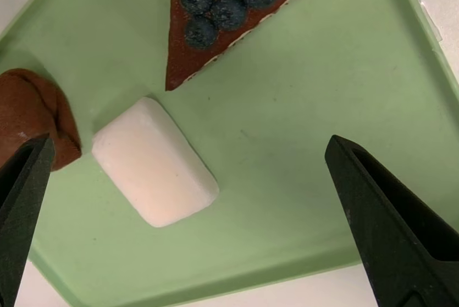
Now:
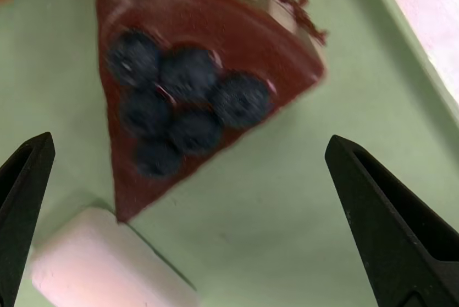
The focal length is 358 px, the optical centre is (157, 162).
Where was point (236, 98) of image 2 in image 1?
out of view
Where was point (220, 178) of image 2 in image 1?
[246, 80]
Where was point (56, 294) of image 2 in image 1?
[109, 162]
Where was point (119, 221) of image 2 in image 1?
[167, 87]
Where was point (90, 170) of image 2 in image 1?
[149, 68]
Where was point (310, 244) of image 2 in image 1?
[311, 143]
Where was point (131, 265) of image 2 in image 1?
[169, 141]
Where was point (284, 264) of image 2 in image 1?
[288, 160]
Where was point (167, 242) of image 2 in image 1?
[199, 135]
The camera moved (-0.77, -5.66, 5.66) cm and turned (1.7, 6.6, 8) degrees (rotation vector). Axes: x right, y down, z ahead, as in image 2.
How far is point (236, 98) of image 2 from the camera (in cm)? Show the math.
Match in image 1: out of view, so can't triangulate
Depth by eye ≈ 9.7 cm
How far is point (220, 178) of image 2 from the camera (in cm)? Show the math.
Match in image 1: (246, 80)
Lens distortion: small
Corrected for the turn = (246, 80) rotated by (-1.7, -6.6, -8) degrees = (192, 84)
Parallax in y = 84 − 178 = -94 px
Pixels from centre = 84 − 162 = -78 px
Depth = (focal length × move down − pixels from centre × move ahead) / parallax = (358 × (-5.66) − (-78) × 5.66) / (-94) = (-2026.28 − (-441.48)) / (-94) = -1584.8 / (-94) = 16.9 cm
